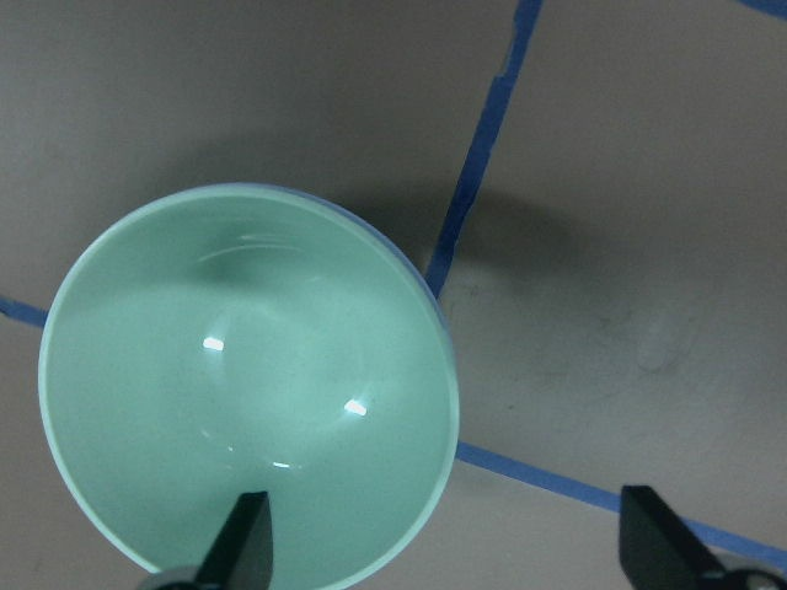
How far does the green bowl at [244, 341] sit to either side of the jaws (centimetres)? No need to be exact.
left: 8

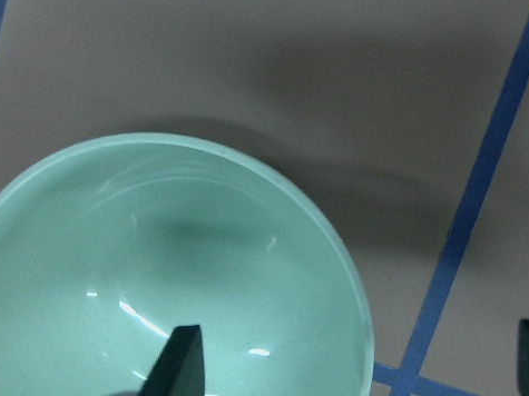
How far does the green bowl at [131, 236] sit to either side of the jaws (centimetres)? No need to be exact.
left: 10

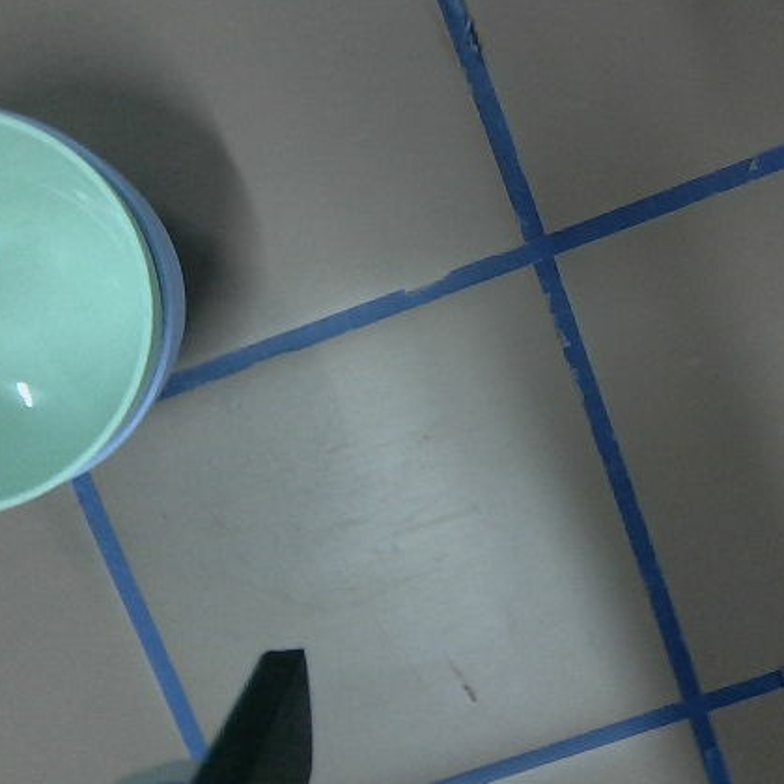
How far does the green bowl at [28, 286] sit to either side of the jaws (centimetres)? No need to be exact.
left: 22

